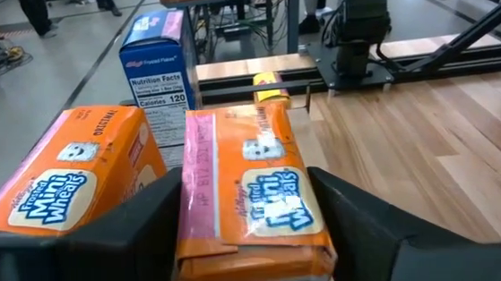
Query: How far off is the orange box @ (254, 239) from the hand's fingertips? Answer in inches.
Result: 1.5 inches
